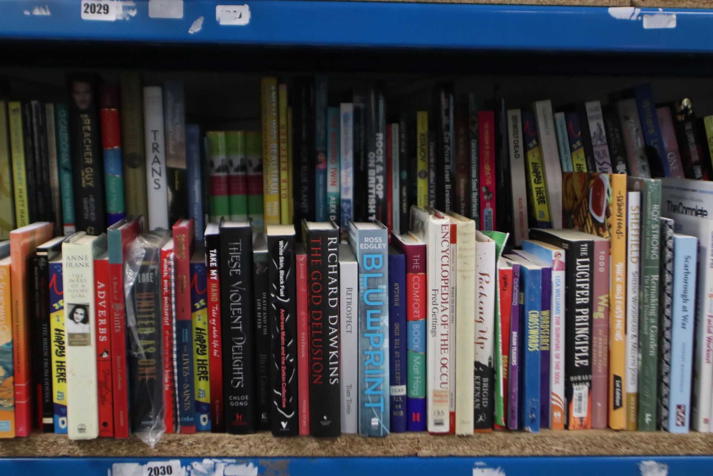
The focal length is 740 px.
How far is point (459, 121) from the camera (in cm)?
98.1
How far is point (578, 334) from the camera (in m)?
0.850
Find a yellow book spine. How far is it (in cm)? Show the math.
Pixel: (617, 304)
Edges: (615, 428), (617, 173)
Size in the image = √((617 - 615)² + (428 - 173)²) = 255 px
Real size ≈ 29.2 cm
Depth = focal length · real size / size in the image = 740 · 29.2 / 255 = 84.7 cm
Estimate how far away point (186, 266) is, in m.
0.829
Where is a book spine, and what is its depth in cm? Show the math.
Pixel: (632, 309)
Edges: (630, 430), (634, 192)
Size in the image = √((634 - 630)² + (430 - 192)²) = 238 px
Real size ≈ 27.2 cm
Depth = focal length · real size / size in the image = 740 · 27.2 / 238 = 84.6 cm
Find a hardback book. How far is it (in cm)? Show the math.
Pixel: (648, 299)
Edges: (648, 179), (648, 430)
Size in the image = 430 - 179 = 251 px
Real size ≈ 28.6 cm
Depth = focal length · real size / size in the image = 740 · 28.6 / 251 = 84.3 cm
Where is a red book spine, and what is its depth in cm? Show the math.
Pixel: (168, 337)
Edges: (165, 247), (169, 431)
Size in the image = √((169 - 165)² + (431 - 247)²) = 184 px
Real size ≈ 20.6 cm
Depth = focal length · real size / size in the image = 740 · 20.6 / 184 = 82.8 cm
